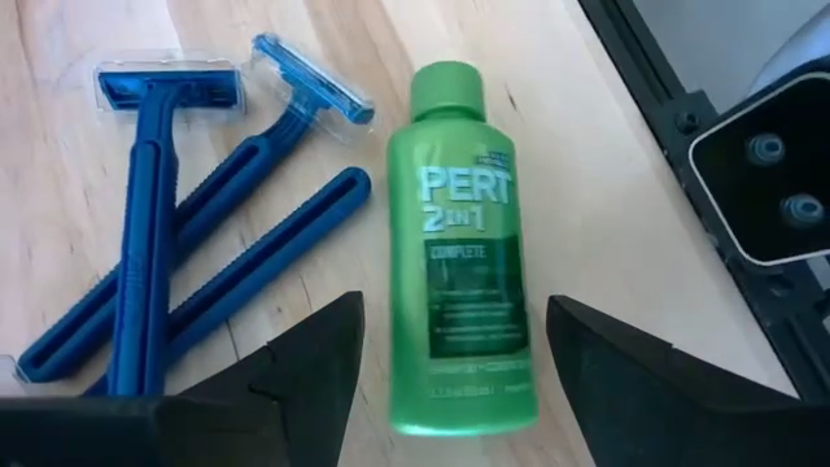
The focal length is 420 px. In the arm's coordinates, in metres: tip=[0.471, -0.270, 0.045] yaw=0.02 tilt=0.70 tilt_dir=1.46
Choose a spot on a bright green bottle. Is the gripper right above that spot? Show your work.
Bright green bottle: at (463, 247)
Where the gripper would land: (457, 310)
Offset right in the image ~ -0.001 m
Offset up in the image ~ 0.013 m
Image right, in the arm's axes = (cos(yaw), sin(yaw)) = (cos(0.02), sin(0.02)) = (1.000, 0.020)
Image up, in the arm's axes = (-sin(yaw), cos(yaw)) = (-0.020, 1.000)
Move = offset right * image right + offset up * image up = -0.001 * (1.000, 0.020) + 0.013 * (-0.020, 1.000) = (-0.001, 0.013) m
Goal = tip + move = (0.471, -0.270) + (-0.001, 0.013) = (0.470, -0.257) m
Length of the move = sqrt((-0.001)**2 + 0.013**2) = 0.013 m
Lined up (within 0.02 m)? 0.013 < 0.02, so yes
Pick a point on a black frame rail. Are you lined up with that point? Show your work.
Black frame rail: at (675, 117)
Where the gripper would land: (457, 310)
Offset right in the image ~ 0.078 m
Offset up in the image ~ 0.067 m
Image right, in the arm's axes = (cos(yaw), sin(yaw)) = (cos(0.02), sin(0.02)) = (1.000, 0.020)
Image up, in the arm's axes = (-sin(yaw), cos(yaw)) = (-0.020, 1.000)
Move = offset right * image right + offset up * image up = 0.078 * (1.000, 0.020) + 0.067 * (-0.020, 1.000) = (0.077, 0.069) m
Goal = tip + move = (0.471, -0.270) + (0.077, 0.069) = (0.548, -0.201) m
Length of the move = sqrt(0.077**2 + 0.069**2) = 0.103 m
Lined up (within 0.02 m)? 0.103 >= 0.02, so no
